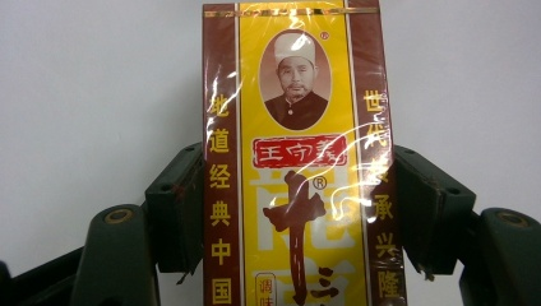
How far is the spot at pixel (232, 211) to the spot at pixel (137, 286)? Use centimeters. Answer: 3.3
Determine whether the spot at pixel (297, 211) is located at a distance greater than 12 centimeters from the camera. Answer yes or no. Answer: No
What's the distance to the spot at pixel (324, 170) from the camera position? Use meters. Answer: 0.076
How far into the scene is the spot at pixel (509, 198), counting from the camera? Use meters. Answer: 0.128
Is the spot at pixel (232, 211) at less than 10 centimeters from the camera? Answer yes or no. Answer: Yes
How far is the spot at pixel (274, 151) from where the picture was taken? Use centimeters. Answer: 7.6
